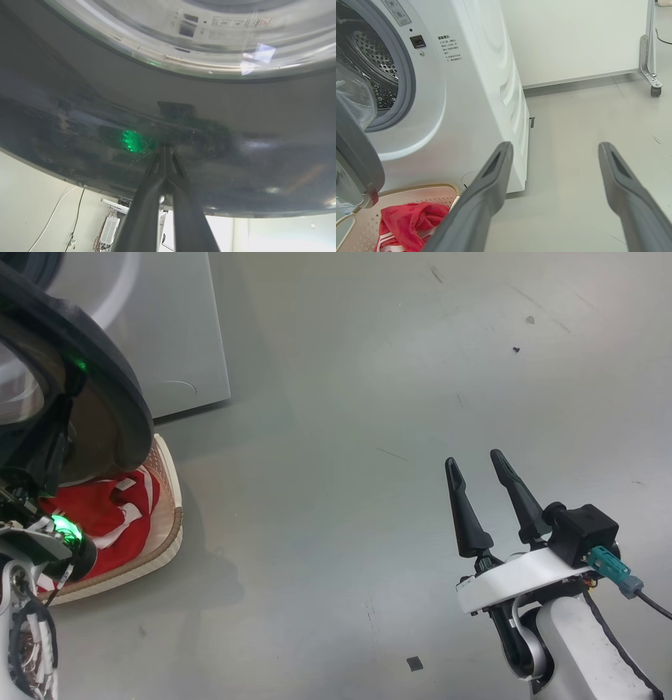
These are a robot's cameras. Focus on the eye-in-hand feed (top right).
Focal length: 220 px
Input: what depth is the drum @ [369, 53] at
Answer in a sentence.
Output: From where the picture was taken, the drum @ [369, 53] is about 83.0 cm away.
Input: Measure the drum @ [369, 53] to the surface at [569, 194], straight line. Tell me briefly.
Output: Straight-line distance, the drum @ [369, 53] to the surface at [569, 194]: 79.3 cm.
Input: Estimate how far from the lens the washing machine @ [475, 80] is. Answer in a sentence.
Output: From the viewpoint of this photo, the washing machine @ [475, 80] is 44.5 cm away.
Input: The surface at [362, 223] vs the clothes @ [408, 226], which is nearer the lens? Answer in a sentence.
Output: Comparing how far the surface at [362, 223] and the clothes @ [408, 226] are from the camera, the nearer is the clothes @ [408, 226].
Input: In three-dimensional space, how far apart are the clothes @ [408, 226] and the washing machine @ [475, 80]? Answer in a sentence.
Output: The clothes @ [408, 226] and the washing machine @ [475, 80] are 32.7 cm apart.
Input: Looking at this photo, is the surface at [656, 78] farther from the camera than the surface at [603, 210]? Yes or no?
Output: yes
Input: Is the surface at [448, 105] or the surface at [664, 148] the nearer one? Answer in a sentence.
Output: Of the two, the surface at [448, 105] and the surface at [664, 148], the one nearest the camera is the surface at [448, 105].
